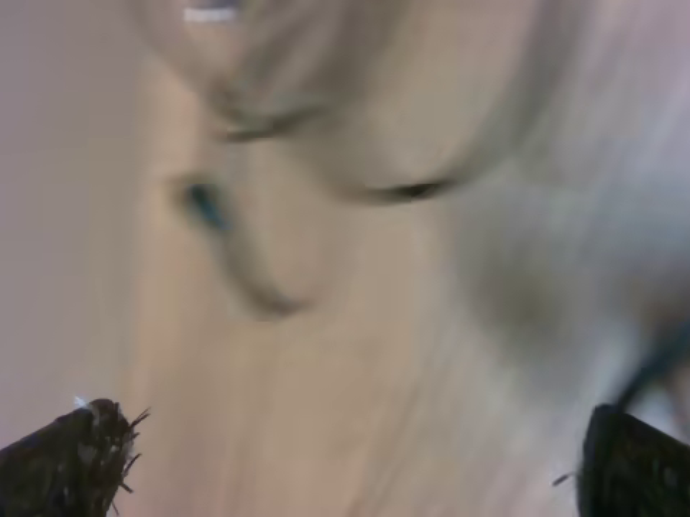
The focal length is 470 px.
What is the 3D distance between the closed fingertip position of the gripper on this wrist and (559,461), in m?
0.085

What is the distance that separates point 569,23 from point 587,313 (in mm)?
82

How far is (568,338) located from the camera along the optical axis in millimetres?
137

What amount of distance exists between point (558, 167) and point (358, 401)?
127 mm

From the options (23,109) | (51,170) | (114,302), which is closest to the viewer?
(23,109)

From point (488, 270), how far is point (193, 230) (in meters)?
0.198

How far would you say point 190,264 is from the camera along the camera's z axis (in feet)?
0.978

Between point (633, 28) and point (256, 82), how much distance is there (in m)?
0.166

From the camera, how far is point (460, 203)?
15.8 cm

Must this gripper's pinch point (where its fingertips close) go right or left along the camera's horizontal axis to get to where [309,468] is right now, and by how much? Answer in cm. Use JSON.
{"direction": "left", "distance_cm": 2.1}

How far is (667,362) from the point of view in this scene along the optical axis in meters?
0.119

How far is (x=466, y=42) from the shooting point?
0.150 metres

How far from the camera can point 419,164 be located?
0.168 m

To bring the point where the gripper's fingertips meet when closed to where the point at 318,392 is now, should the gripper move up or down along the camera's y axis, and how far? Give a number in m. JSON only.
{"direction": "down", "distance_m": 0.029}

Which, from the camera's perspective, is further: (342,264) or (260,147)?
(260,147)

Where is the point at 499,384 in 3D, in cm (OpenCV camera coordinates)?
(5.2, 4.2, 15.5)

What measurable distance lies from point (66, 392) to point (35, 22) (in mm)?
276

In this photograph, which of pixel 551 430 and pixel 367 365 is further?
pixel 367 365

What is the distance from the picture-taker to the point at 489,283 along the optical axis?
15.4cm

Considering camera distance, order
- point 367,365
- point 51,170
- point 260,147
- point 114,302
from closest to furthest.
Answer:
point 367,365 → point 260,147 → point 51,170 → point 114,302

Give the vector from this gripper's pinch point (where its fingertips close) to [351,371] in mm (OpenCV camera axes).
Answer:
(0, 15, 110)

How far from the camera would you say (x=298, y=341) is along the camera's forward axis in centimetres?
22.9

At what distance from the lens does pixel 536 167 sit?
13.8cm

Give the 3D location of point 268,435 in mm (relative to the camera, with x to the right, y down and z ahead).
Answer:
(-42, 97, 256)

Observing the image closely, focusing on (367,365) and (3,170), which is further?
(3,170)

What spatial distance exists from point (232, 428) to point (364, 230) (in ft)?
0.544

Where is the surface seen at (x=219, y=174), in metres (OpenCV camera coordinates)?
(-0.070, -0.047, 0.263)
